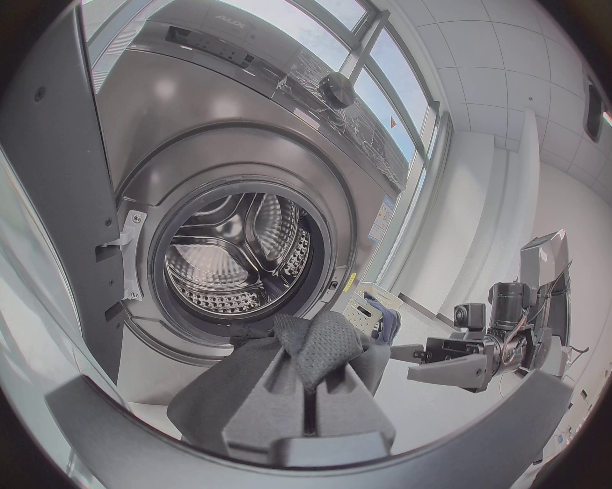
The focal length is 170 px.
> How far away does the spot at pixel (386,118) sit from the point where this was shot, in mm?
1274 millimeters.
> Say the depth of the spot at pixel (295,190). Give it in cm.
24.0 centimeters.
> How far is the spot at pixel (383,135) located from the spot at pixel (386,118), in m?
1.543 meters.
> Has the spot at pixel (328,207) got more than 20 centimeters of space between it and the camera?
Yes.
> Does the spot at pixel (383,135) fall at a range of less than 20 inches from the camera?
Yes.
